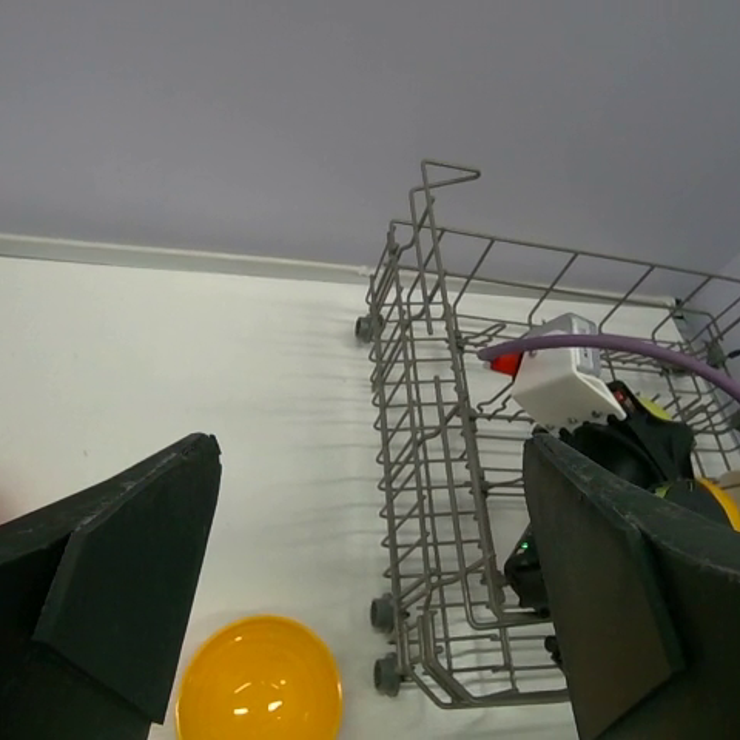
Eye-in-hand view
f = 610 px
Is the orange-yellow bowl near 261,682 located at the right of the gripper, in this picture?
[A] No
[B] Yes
A
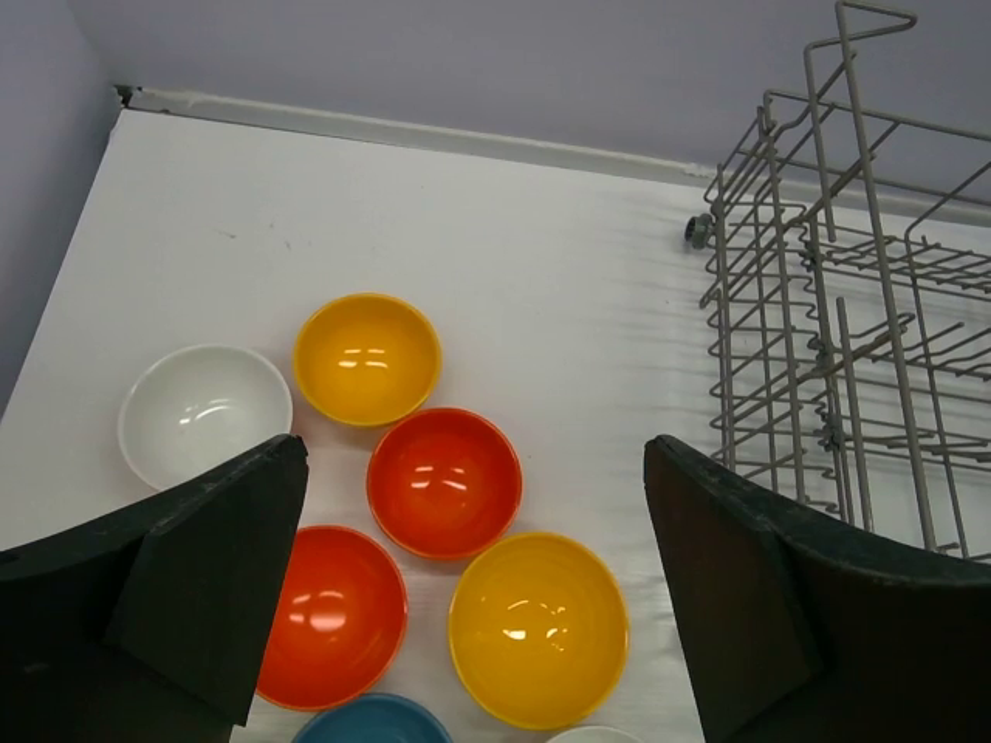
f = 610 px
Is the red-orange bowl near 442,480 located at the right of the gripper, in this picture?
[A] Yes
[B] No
B
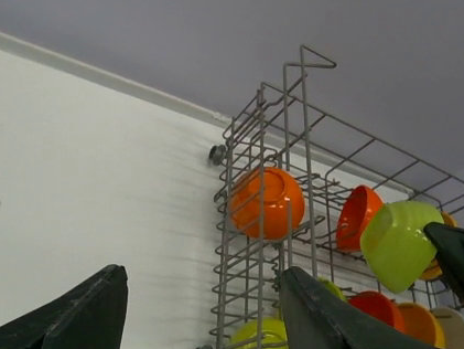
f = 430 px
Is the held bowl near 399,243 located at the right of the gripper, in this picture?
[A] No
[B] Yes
B
